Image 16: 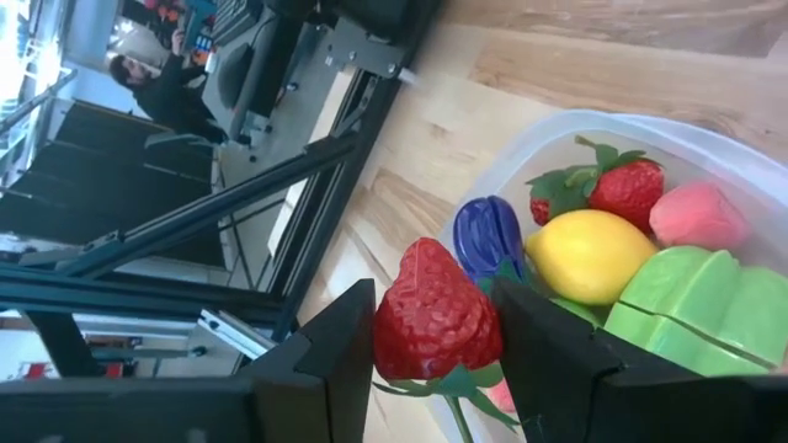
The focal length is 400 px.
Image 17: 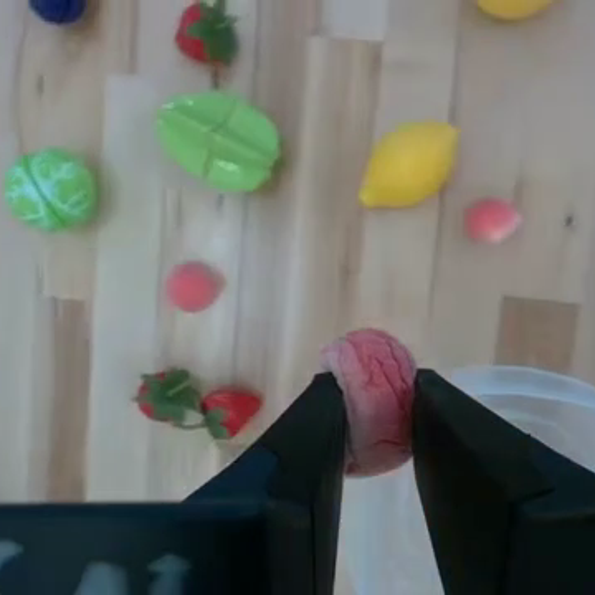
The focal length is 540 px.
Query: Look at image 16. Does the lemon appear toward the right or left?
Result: right
